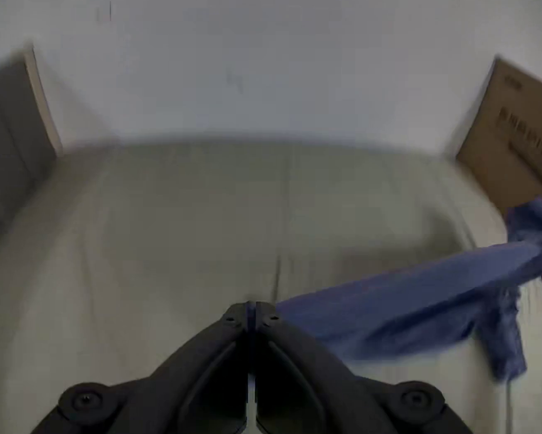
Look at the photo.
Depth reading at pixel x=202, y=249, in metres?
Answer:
0.353 m
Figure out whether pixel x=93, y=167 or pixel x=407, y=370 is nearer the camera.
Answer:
Pixel x=407, y=370
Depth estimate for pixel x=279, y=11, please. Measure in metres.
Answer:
0.411 m
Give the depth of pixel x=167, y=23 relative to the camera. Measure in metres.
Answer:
0.388 m
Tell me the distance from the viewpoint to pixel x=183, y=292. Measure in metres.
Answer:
0.299 m
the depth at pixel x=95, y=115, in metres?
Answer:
0.513 m
